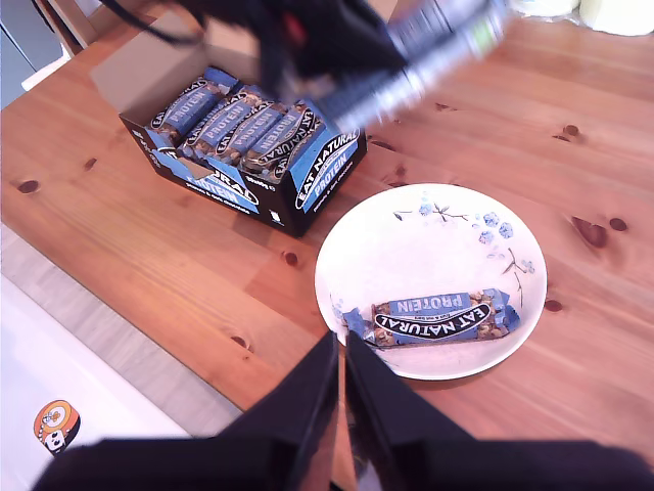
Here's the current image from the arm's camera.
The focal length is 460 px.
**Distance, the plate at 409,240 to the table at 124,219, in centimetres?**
33.5cm

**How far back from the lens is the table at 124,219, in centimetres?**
54.6cm

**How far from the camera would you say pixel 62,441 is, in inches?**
15.1in

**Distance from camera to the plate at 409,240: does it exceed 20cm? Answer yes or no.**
Yes

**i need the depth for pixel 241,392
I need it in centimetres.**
40.3cm

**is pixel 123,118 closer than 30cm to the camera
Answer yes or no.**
No

